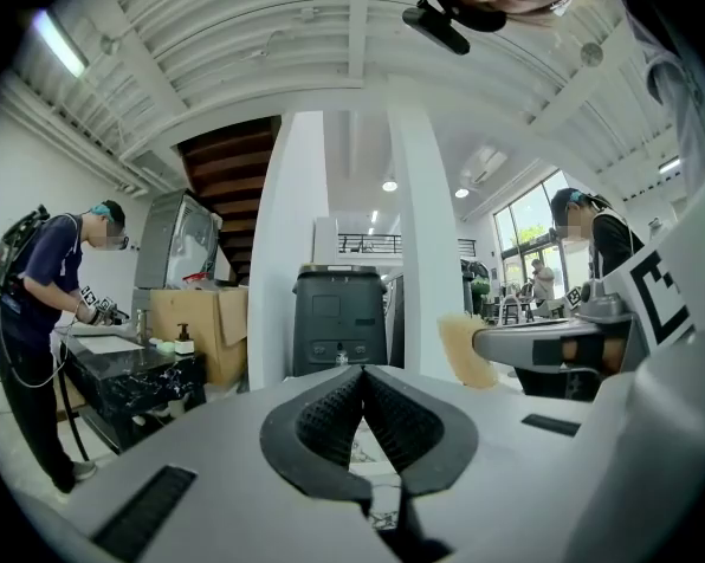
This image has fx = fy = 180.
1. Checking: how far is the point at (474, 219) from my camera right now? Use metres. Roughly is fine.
5.82
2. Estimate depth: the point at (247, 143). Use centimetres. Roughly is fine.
157
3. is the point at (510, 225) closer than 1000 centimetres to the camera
Yes
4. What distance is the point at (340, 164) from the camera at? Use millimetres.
4154
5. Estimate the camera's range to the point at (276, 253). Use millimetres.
1153
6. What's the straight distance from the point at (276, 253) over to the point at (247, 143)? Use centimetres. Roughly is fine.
160
